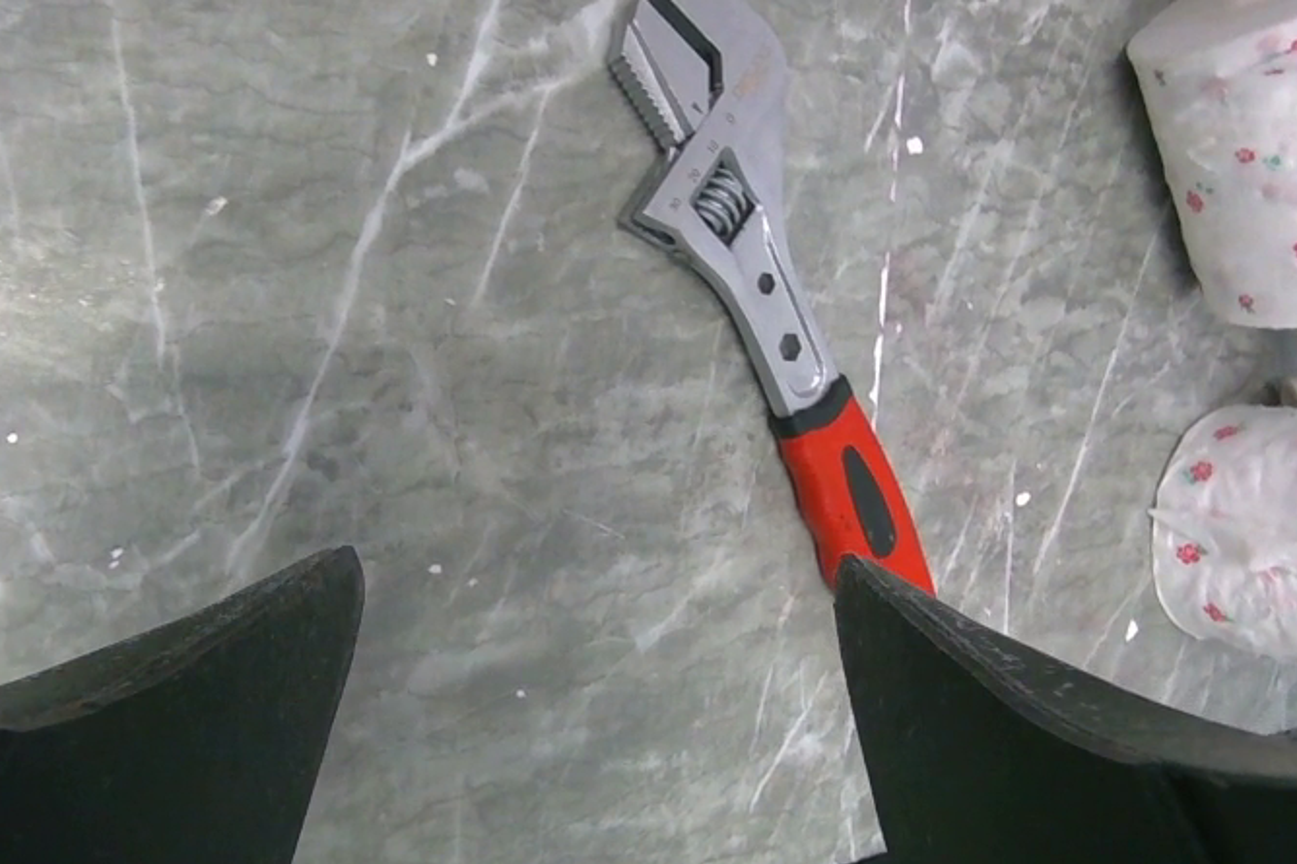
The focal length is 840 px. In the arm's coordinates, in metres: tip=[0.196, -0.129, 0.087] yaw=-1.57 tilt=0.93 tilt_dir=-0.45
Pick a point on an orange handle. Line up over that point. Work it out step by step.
Orange handle: pixel (851, 499)
Where the gripper would land: (449, 515)
Error right in the picture ≈ 0.123 m
Error up in the picture ≈ 0.000 m
Picture right, in the arm's axes = (cos(yaw), sin(yaw)) = (cos(-1.57), sin(-1.57)) = (0.001, -1.000)
Picture up, in the arm's axes = (-sin(yaw), cos(yaw)) = (1.000, 0.001)
Move = error right × picture right + error up × picture up = 0.123 × (0.001, -1.000) + 0.000 × (1.000, 0.001) = (0.000, -0.123) m
Target = tip + move = (0.196, -0.129) + (0.000, -0.123) = (0.196, -0.252) m
Length of the move = √(0.000² + (-0.123)²) = 0.123 m
Lined up before moving (within 0.02 m)? 0.123 ≥ 0.02, so no
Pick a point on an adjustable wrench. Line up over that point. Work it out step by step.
Adjustable wrench: pixel (696, 63)
Where the gripper would land: (449, 515)
Error right in the picture ≈ 0.060 m
Error up in the picture ≈ 0.119 m
Picture right, in the arm's axes = (cos(yaw), sin(yaw)) = (cos(-1.57), sin(-1.57)) = (0.001, -1.000)
Picture up, in the arm's axes = (-sin(yaw), cos(yaw)) = (1.000, 0.001)
Move = error right × picture right + error up × picture up = 0.060 × (0.001, -1.000) + 0.119 × (1.000, 0.001) = (0.119, -0.060) m
Target = tip + move = (0.196, -0.129) + (0.119, -0.060) = (0.315, -0.189) m
Length of the move = √(0.119² + (-0.060)²) = 0.133 m
Lined up before moving (within 0.02 m)? 0.133 ≥ 0.02, so no
